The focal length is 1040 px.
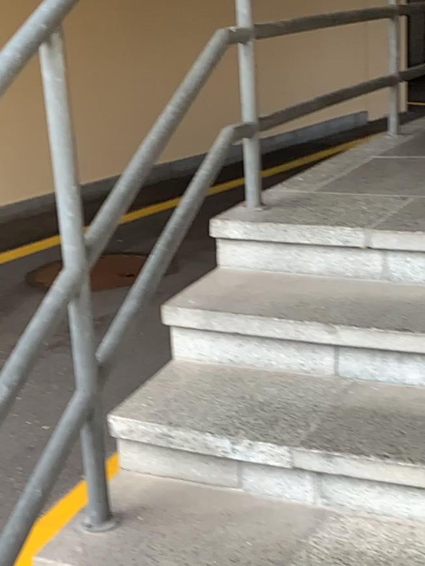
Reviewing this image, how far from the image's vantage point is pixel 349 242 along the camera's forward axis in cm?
256

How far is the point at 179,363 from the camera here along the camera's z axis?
2424 millimetres

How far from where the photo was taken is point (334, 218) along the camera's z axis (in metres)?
2.63

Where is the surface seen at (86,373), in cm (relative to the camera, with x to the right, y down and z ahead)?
(-24, 17, 198)

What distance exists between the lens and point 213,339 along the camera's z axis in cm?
245

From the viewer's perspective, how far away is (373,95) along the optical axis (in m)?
3.71

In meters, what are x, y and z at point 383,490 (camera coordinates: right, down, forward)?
(0.34, 0.41, 2.02)

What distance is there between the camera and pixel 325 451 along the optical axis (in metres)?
2.04

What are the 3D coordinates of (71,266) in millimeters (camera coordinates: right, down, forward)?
(-266, -32, 1990)

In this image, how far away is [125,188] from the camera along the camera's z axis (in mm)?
2082

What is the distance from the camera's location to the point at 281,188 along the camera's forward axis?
295cm

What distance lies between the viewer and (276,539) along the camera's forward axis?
198cm
